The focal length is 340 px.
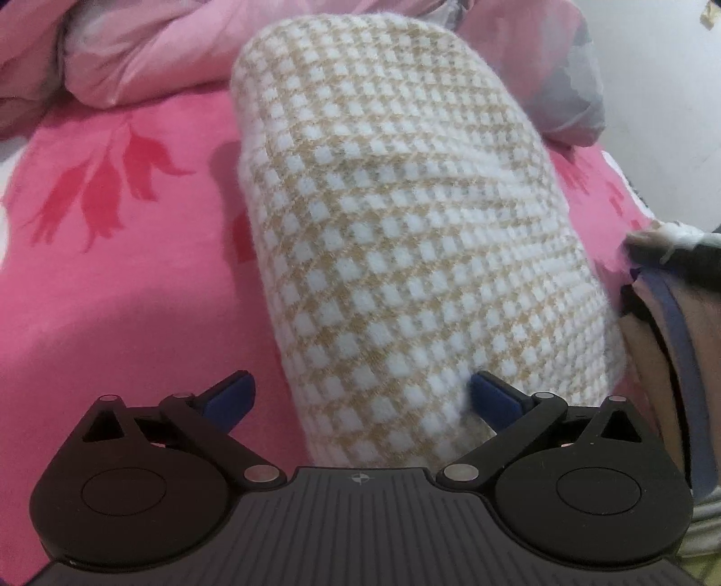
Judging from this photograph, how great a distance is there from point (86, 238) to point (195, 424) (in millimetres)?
176

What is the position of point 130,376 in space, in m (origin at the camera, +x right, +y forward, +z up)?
(-0.123, 0.147, -0.041)

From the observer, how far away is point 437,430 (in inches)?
5.14

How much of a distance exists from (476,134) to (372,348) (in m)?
0.161

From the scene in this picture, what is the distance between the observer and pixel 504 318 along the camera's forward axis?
0.516 feet

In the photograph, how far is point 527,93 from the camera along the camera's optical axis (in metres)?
0.357

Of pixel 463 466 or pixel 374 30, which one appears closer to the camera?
pixel 463 466

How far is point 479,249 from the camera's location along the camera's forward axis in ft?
0.532

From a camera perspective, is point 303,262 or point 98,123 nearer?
point 303,262

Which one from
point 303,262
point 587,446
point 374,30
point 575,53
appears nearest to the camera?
point 587,446

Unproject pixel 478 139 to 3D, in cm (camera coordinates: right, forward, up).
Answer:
(7.7, 19.7, 10.5)

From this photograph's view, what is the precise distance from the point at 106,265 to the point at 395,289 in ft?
0.567

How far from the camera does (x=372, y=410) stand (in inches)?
5.11

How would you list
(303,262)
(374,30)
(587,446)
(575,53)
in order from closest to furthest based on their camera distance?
(587,446) < (303,262) < (374,30) < (575,53)

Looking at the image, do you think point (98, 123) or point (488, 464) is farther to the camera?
point (98, 123)

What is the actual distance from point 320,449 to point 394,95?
19.2 centimetres

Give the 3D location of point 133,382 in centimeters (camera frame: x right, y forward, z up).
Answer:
(-12.0, 14.7, -4.4)

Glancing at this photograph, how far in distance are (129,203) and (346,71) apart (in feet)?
0.540

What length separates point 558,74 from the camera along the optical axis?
12.80 inches

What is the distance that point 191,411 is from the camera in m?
0.083

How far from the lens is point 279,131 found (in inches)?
5.96

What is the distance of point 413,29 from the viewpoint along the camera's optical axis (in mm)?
185

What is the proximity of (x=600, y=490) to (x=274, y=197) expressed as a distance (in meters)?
0.156
